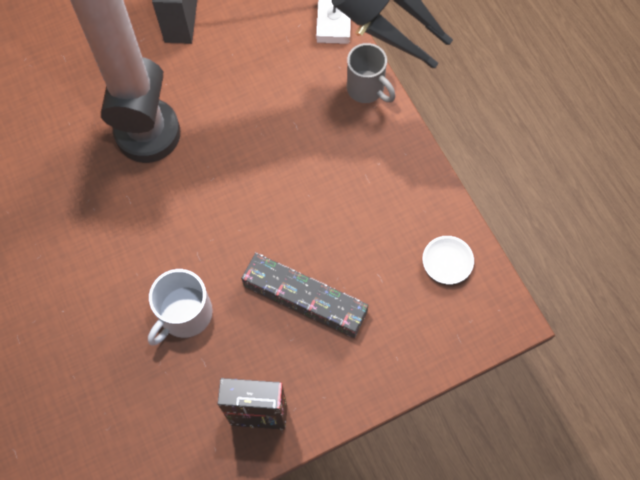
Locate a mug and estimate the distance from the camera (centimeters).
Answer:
(179, 305), 142.6 centimeters

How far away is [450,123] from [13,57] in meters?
1.16

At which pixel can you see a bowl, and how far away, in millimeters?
(448,259), 1449 millimeters

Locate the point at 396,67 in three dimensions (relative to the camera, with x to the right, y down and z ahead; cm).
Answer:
(20.6, -46.6, 240.3)

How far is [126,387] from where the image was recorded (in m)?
1.38

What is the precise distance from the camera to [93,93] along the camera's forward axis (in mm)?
1573

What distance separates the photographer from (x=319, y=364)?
139.2 cm

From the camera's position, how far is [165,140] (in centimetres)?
149.9

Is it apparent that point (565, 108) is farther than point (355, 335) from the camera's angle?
Yes

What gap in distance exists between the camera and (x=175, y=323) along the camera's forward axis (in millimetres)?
1335

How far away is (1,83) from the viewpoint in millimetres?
1583

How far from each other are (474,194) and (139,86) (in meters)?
1.14

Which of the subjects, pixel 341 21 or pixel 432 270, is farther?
pixel 341 21

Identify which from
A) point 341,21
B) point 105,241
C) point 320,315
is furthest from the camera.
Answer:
point 341,21

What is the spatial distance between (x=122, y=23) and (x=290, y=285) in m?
0.47

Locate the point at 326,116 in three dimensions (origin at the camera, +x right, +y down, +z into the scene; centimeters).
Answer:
(1.1, -21.5, 155.2)

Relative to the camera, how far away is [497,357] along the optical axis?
4.571ft

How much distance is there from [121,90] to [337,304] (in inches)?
18.23

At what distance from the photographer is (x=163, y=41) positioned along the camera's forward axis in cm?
161.1
